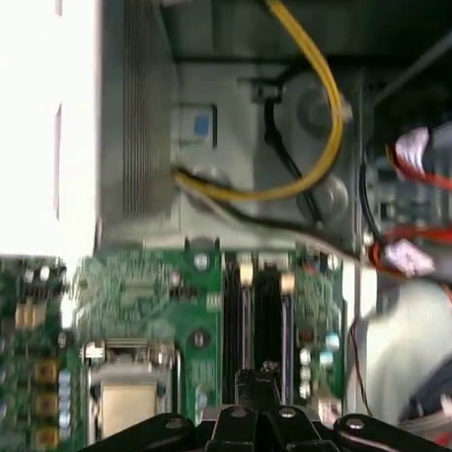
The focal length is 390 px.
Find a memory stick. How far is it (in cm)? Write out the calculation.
Pixel: (264, 305)
Edges: (267, 264), (267, 360)
Apparent size = 360 - 264 = 96 px
Physical size ≈ 5.4 cm
Distance from the camera = focal length · physical size / apparent size = 390 · 5.4 / 96 = 21.9 cm
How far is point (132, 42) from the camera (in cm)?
10.3
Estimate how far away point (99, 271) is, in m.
0.215
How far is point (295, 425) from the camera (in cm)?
9.4
